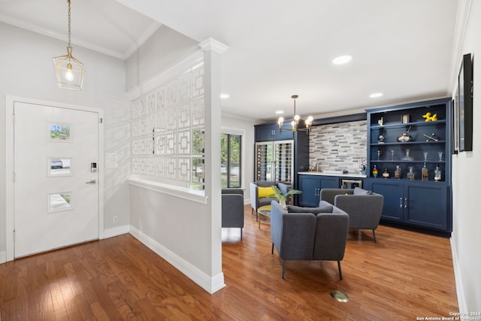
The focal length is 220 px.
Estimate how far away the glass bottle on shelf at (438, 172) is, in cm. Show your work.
Endpoints: (437, 164), (437, 181)
Physical size ~ 30.5 cm
Apparent size = 181 - 164 = 17 px
Distance from the camera = focal length * physical size / apparent size = 220 * 30.5 / 17 = 394.7 cm
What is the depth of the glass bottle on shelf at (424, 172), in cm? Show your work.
Endpoints: (424, 162), (424, 180)
Physical size ~ 34.4 cm
Apparent size = 180 - 162 = 18 px
Distance from the camera = focal length * physical size / apparent size = 220 * 34.4 / 18 = 420.4 cm
